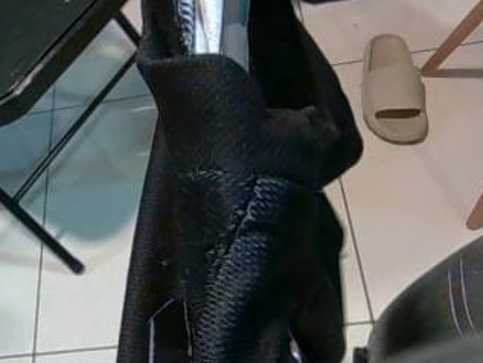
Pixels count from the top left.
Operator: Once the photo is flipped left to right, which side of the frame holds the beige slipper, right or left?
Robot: Left.
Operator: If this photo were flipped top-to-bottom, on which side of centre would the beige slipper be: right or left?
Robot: Right.
